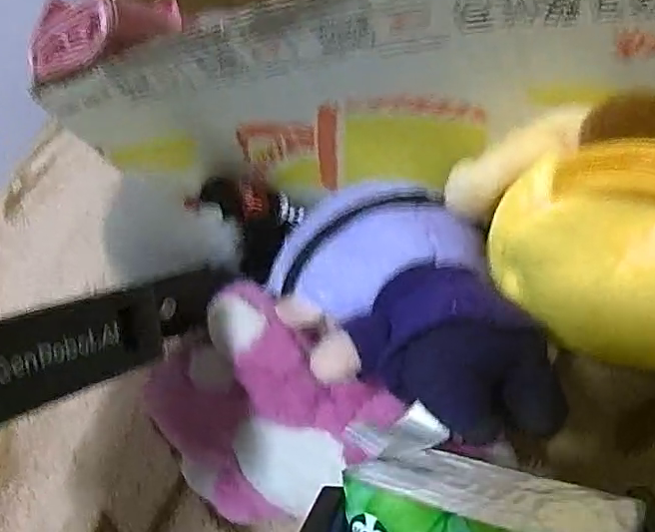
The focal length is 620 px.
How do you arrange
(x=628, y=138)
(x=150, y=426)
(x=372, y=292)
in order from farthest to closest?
(x=150, y=426) > (x=372, y=292) > (x=628, y=138)

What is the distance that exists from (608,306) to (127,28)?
0.163 metres

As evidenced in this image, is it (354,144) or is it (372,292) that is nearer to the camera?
(372,292)

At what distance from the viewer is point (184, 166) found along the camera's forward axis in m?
0.236

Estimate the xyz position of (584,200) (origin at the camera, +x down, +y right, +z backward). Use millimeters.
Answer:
(-15, 55, -124)

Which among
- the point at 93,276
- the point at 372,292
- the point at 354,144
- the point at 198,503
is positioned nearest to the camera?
the point at 372,292

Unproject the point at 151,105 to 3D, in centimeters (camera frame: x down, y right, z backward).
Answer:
(-5.4, -6.1, -19.9)

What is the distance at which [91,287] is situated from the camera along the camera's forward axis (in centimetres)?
31.8

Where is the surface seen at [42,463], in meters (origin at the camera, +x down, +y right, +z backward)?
(0.090, -0.148, -0.275)

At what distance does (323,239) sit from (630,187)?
85 millimetres

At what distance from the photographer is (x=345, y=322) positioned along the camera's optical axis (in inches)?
6.04

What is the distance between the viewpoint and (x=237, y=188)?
0.217m

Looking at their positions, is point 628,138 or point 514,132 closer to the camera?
point 628,138

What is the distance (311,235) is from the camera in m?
0.177

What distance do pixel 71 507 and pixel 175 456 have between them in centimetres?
6.8

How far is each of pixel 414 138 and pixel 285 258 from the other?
0.051 m

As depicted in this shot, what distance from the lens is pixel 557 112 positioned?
0.475ft

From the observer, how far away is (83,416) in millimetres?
276

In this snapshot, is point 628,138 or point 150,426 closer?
point 628,138

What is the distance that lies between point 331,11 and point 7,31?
3.912 ft

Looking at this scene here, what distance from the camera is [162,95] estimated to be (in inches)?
7.55

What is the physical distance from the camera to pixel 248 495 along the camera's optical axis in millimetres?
182

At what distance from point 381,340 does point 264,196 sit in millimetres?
103
